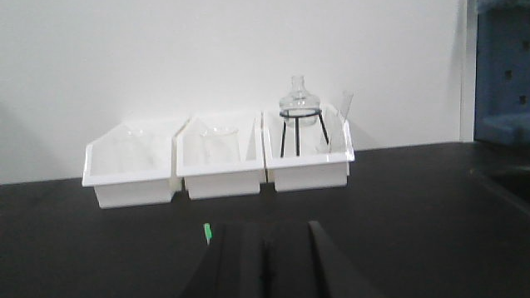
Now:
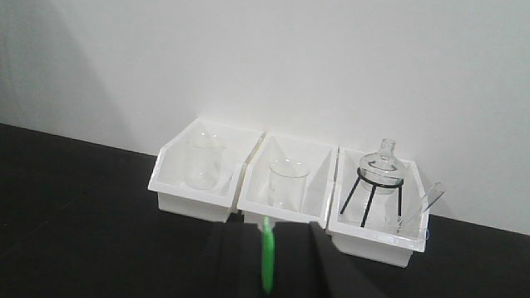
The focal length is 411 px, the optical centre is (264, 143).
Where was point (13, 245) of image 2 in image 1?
out of view
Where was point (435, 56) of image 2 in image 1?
[316, 3]
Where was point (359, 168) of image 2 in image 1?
[281, 111]
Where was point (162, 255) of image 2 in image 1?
[111, 234]
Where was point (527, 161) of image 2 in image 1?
[422, 74]
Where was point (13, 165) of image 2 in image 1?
out of view
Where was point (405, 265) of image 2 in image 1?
[345, 183]
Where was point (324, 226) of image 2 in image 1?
[262, 165]
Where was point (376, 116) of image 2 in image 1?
[285, 71]
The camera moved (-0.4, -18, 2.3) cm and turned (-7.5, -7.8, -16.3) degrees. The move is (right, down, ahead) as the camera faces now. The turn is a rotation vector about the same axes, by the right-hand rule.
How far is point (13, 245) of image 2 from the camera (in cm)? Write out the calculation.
In image 1: out of view, so can't triangulate
Estimated depth ≈ 63.5 cm
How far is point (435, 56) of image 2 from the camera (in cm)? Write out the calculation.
In image 1: (316, 3)
Lens distortion: small
With the camera's turn undone = (316, 3) rotated by (7.5, 7.8, 16.3) degrees = (427, -35)
Disparity in y = -35 − 56 = -91 px
Pixels from centre = -35 − 143 = -178 px
Depth = (focal length × move down − pixels from centre × move ahead) ÷ disparity = (411 × (-18) − (-178) × 2.3) ÷ (-91) = (-7398 − (-409.4)) ÷ (-91) = -6988.6 ÷ (-91) = 76.8 cm
